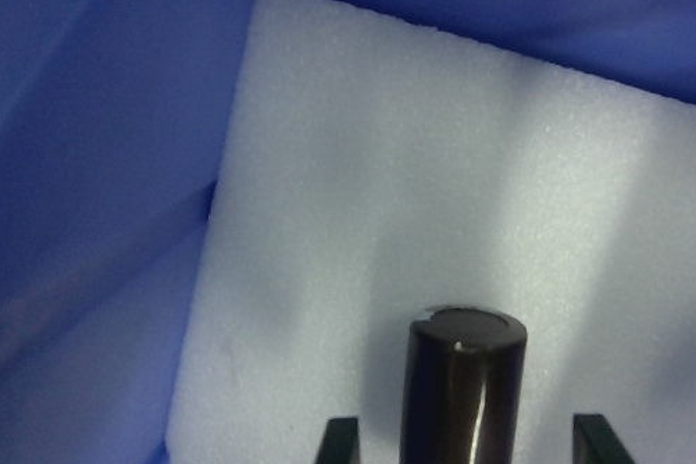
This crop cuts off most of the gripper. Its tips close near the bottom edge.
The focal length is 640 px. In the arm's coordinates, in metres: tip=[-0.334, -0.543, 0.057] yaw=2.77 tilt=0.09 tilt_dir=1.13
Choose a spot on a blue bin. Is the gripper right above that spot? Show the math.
Blue bin: pixel (106, 52)
Where the gripper would land: (462, 424)
Error right in the image ≈ -0.062 m
Error up in the image ≈ 0.095 m
Image right, in the arm's axes = (cos(yaw), sin(yaw)) = (cos(2.77), sin(2.77)) = (-0.932, 0.363)
Image up, in the arm's axes = (-sin(yaw), cos(yaw)) = (-0.363, -0.932)
Move = error right * image right + error up * image up = -0.062 * (-0.932, 0.363) + 0.095 * (-0.363, -0.932) = (0.023, -0.111) m
Target = tip + move = (-0.334, -0.543) + (0.023, -0.111) = (-0.311, -0.654) m
Length of the move = sqrt(0.023^2 + (-0.111)^2) = 0.113 m
Lined up (within 0.02 m)? 0.113 >= 0.02, so no
